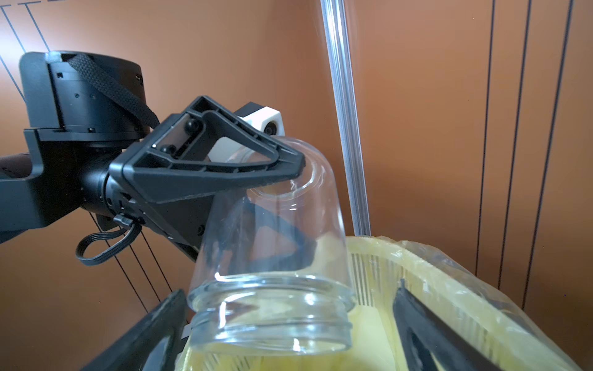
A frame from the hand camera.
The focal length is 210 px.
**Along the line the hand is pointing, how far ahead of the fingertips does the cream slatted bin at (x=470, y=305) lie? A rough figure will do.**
That'd be 2 in.

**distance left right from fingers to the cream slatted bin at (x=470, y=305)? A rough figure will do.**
I'd say 6 in right.

